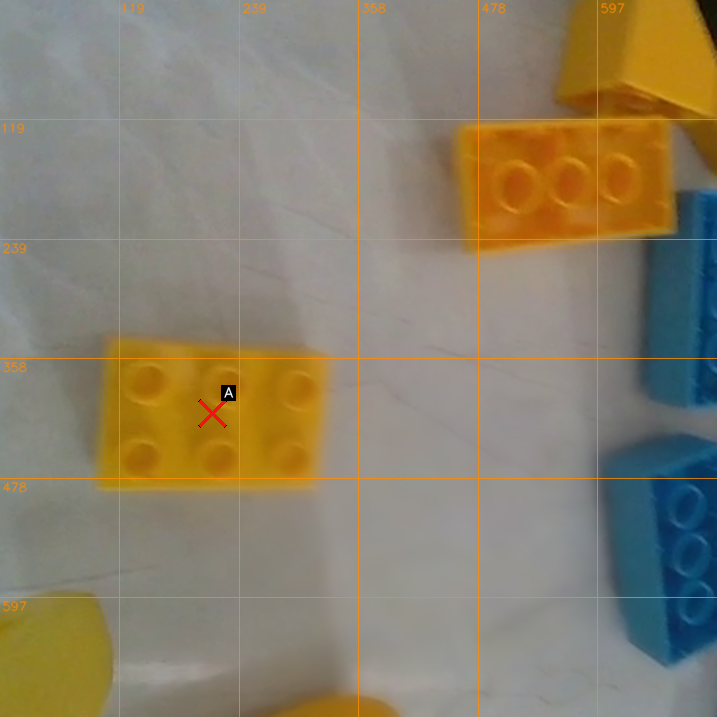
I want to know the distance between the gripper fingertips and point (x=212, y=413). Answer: 9 centimeters
